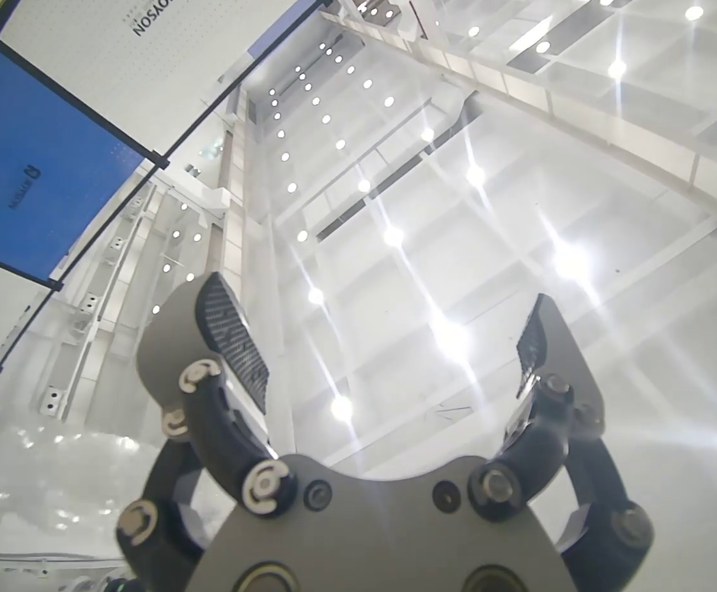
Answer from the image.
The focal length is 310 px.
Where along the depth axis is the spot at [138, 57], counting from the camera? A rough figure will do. 164 cm
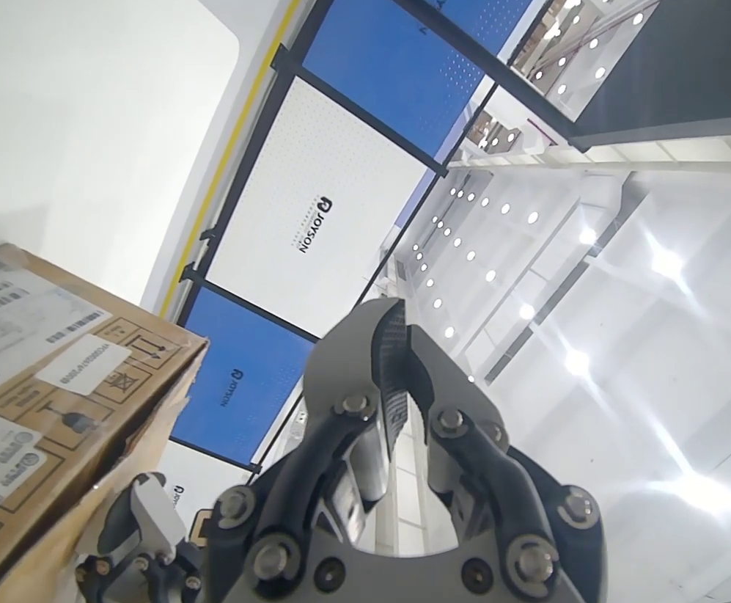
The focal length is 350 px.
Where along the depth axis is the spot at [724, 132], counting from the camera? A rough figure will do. 25 cm
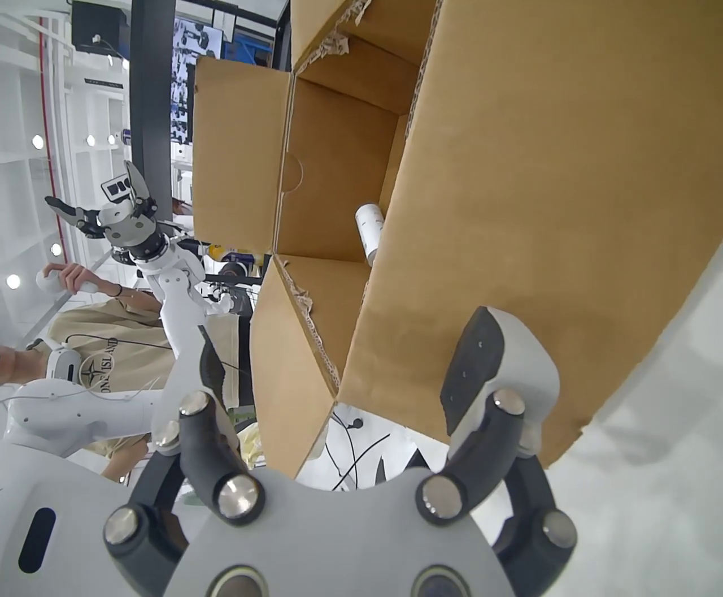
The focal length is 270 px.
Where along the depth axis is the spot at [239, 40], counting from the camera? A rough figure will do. 266 cm
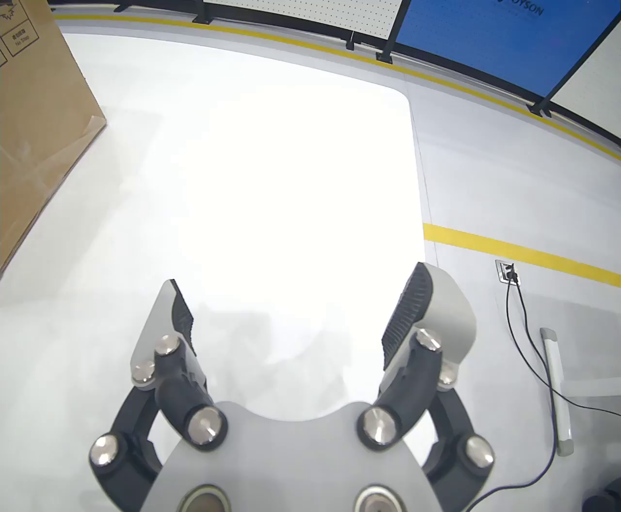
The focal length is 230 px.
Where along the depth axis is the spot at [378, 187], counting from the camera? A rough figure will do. 28 cm
